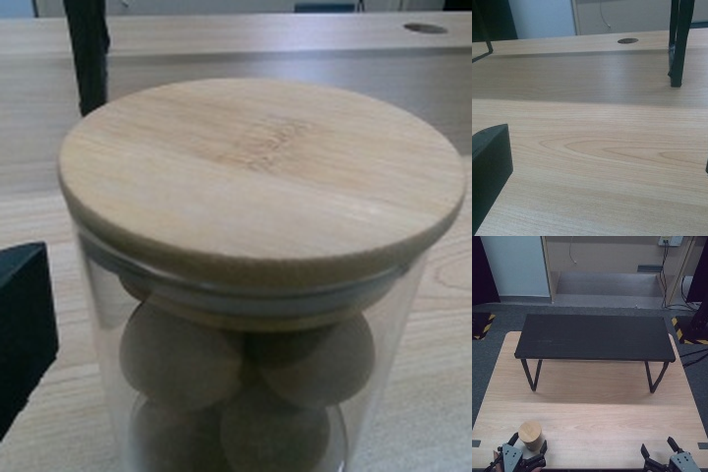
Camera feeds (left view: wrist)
The estimated depth of the round wooden lid at [262, 172] from the camera is 83 millimetres.
Checking the spot at [342, 66] against the spot at [34, 113], the one with less depth is the spot at [34, 113].
Checking the spot at [178, 282] against the spot at [250, 455], the one with less depth is the spot at [178, 282].
The real-world distance between the round wooden lid at [262, 172] and the spot at [34, 113] is approximately 306 millimetres.
